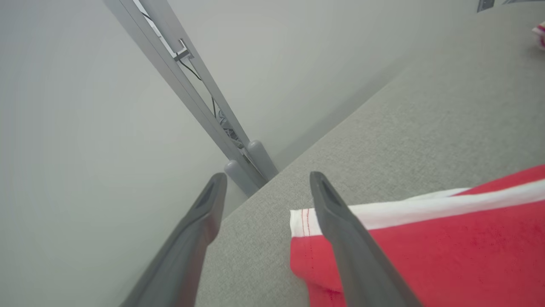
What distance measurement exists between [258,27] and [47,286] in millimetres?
662

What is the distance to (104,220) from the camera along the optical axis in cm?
39.6

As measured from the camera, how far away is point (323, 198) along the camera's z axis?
0.084m

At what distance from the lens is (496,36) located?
29.4 cm

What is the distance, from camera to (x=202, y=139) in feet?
1.477

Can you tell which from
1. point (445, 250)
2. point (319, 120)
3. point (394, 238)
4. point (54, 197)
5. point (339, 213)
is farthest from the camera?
point (319, 120)

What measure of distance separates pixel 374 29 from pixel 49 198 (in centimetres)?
84.3

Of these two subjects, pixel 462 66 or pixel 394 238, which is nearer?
pixel 394 238

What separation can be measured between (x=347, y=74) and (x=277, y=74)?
25.1cm

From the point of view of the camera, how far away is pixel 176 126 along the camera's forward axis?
1.328ft

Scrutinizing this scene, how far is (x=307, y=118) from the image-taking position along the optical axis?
1.975ft

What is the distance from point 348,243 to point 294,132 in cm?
54.8

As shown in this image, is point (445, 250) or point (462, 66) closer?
point (445, 250)

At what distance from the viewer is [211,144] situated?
18.44 inches

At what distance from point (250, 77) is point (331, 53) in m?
0.245

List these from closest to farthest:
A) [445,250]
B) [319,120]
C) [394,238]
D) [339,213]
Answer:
[339,213] < [445,250] < [394,238] < [319,120]

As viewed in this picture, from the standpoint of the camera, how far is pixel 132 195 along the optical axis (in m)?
0.408

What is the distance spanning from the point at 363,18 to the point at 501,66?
40.9cm

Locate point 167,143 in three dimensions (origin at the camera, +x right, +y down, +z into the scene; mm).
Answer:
(-206, -38, 407)

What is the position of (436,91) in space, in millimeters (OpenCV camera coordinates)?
(211, -91, 260)

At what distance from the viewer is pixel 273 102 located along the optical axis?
20.20 inches

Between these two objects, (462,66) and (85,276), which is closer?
(462,66)

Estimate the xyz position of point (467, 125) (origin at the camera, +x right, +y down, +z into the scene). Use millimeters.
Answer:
(205, -39, 211)
